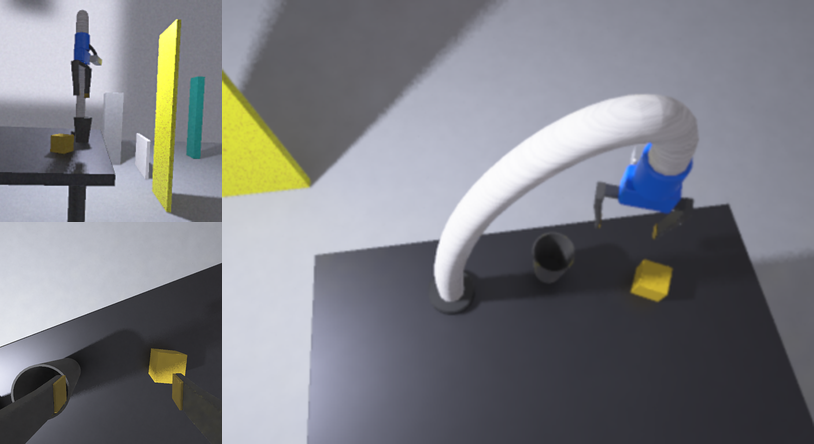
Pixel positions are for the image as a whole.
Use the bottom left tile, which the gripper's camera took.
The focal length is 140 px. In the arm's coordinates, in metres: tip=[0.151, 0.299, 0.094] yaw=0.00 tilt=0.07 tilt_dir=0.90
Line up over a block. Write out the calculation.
Block: at (166, 365)
Going straight down, the gripper lands at: (118, 352)
Offset right in the image ~ 0.085 m
Offset up in the image ~ -0.016 m
Image right, in the arm's axes = (cos(yaw), sin(yaw)) = (cos(0.00), sin(0.00)) = (1.000, 0.000)
Image up, in the arm's axes = (-sin(yaw), cos(yaw)) = (0.000, 1.000)
Move = offset right * image right + offset up * image up = 0.085 * (1.000, 0.000) + (-0.016) * (0.000, 1.000) = (0.085, -0.016) m
Target = tip + move = (0.151, 0.299) + (0.085, -0.016) = (0.236, 0.283) m
Length of the move = sqrt(0.085**2 + (-0.016)**2) = 0.086 m
Lined up before the move (within 0.02 m)? 0.086 >= 0.02, so no
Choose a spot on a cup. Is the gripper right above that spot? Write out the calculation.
Cup: at (44, 374)
Going straight down, the gripper lands at: (118, 352)
Offset right in the image ~ -0.135 m
Offset up in the image ~ -0.033 m
Image right, in the arm's axes = (cos(yaw), sin(yaw)) = (cos(0.00), sin(0.00)) = (1.000, 0.000)
Image up, in the arm's axes = (-sin(yaw), cos(yaw)) = (0.000, 1.000)
Move = offset right * image right + offset up * image up = -0.135 * (1.000, 0.000) + (-0.033) * (0.000, 1.000) = (-0.135, -0.033) m
Target = tip + move = (0.151, 0.299) + (-0.135, -0.033) = (0.016, 0.266) m
Length of the move = sqrt((-0.135)**2 + (-0.033)**2) = 0.139 m
Lined up (within 0.02 m)? 0.139 >= 0.02, so no
